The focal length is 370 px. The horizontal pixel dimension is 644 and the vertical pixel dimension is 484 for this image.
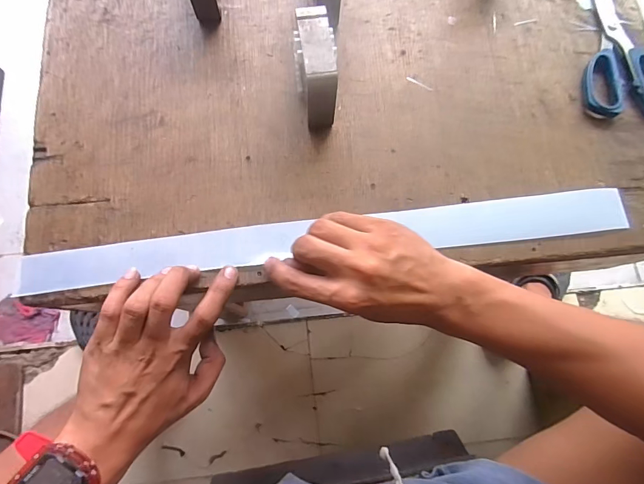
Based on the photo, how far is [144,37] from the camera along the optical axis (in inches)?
15.16

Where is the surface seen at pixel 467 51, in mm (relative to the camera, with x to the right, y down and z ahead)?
(155, -202, 394)

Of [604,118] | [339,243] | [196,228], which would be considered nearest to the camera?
[339,243]

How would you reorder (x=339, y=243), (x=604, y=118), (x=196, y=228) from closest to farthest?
(x=339, y=243) < (x=196, y=228) < (x=604, y=118)

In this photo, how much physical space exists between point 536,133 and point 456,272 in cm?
19.3

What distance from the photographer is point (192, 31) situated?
1.272 ft

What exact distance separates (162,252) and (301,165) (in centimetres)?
15.0

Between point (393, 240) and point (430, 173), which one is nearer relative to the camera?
point (393, 240)

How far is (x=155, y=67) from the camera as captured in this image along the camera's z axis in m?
0.38

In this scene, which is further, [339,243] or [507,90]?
[507,90]

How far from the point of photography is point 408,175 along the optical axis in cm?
35.8

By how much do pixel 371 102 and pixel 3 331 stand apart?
108.3 centimetres

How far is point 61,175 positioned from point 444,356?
706 mm

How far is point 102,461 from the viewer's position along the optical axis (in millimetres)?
281

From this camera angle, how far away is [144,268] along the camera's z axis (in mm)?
331

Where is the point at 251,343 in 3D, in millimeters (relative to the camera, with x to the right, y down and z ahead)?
(-149, 215, 788)

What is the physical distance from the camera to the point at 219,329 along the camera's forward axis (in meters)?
0.80

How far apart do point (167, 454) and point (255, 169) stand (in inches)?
26.57

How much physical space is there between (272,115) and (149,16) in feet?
0.58

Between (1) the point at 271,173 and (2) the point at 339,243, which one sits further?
(1) the point at 271,173

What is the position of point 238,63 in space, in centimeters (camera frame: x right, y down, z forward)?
(-8.6, -18.4, 38.2)

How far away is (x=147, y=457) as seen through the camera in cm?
74.9

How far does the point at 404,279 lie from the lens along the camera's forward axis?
0.28 meters
